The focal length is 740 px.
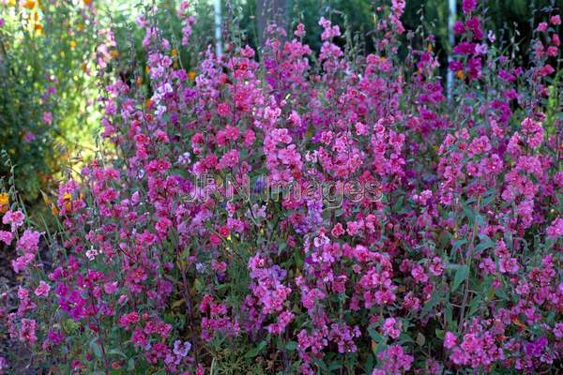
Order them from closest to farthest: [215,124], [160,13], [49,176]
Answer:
[215,124], [160,13], [49,176]

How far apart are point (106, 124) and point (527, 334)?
2.00 meters

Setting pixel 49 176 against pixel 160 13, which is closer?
pixel 160 13

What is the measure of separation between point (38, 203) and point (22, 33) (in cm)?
141

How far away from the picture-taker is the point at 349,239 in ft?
8.50

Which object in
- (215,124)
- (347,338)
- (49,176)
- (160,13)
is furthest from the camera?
(49,176)

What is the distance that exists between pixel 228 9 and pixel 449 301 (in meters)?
1.51

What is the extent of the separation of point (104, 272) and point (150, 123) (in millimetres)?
643

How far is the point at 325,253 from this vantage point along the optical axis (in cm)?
222

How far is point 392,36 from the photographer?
3.59m

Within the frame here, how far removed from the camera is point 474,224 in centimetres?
226

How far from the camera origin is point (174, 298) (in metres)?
2.86

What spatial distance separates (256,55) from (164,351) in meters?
5.17

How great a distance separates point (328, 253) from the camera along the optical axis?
2.23 meters

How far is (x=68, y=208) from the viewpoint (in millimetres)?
2660

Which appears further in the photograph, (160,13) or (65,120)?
(65,120)

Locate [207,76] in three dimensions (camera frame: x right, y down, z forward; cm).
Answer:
(-35, -53, 352)

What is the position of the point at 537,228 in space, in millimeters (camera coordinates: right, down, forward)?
(1054, 168, 3043)

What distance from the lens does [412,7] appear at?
791 centimetres

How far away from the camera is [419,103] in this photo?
3.62 meters

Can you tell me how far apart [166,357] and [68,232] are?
0.72m

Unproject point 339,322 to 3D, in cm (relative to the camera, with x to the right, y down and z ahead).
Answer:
(19, 44, 240)
